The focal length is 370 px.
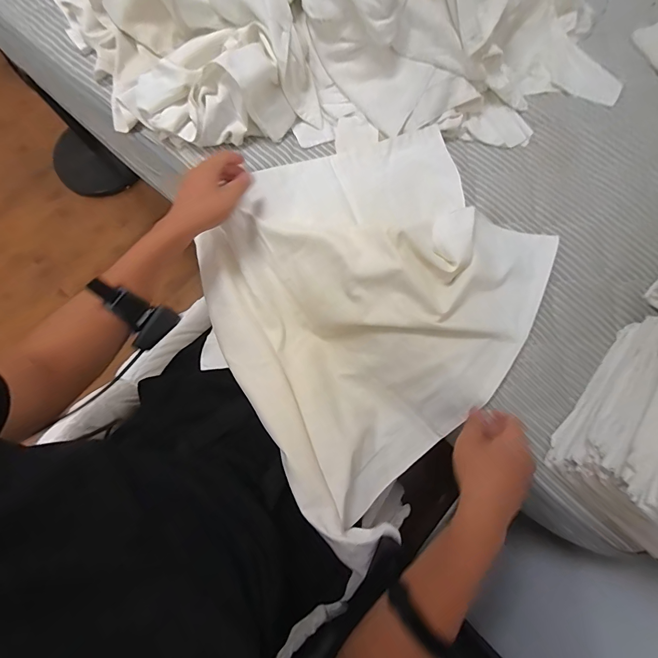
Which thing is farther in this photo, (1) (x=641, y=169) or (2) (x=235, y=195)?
(1) (x=641, y=169)

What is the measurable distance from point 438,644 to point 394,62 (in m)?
0.790

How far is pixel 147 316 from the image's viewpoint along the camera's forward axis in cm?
49.7

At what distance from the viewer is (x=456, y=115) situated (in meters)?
0.639

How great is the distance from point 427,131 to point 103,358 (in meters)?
0.611

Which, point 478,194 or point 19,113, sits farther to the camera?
point 19,113

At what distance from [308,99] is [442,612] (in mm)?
759

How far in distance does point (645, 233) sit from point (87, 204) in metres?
1.707

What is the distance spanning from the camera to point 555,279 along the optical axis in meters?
0.598

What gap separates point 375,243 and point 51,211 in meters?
1.453

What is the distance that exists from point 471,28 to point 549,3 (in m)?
0.271

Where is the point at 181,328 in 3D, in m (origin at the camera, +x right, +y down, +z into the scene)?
(-0.268, -0.001, 0.664)

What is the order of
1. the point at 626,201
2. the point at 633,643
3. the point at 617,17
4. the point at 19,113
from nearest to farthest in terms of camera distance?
the point at 633,643, the point at 626,201, the point at 617,17, the point at 19,113

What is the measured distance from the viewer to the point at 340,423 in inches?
21.55

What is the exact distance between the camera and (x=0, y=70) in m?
1.487

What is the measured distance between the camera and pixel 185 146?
0.624 m

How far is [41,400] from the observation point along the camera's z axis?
427mm

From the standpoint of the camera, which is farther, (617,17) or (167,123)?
(617,17)

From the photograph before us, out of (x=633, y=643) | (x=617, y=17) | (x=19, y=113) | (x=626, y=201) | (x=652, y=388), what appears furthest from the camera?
(x=19, y=113)

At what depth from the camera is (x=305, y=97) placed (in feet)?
2.096

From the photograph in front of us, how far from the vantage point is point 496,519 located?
397 mm

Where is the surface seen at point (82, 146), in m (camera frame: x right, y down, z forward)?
(-0.938, -0.692, 1.395)

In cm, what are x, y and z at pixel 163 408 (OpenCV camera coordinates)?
(-22.4, 10.7, 49.8)
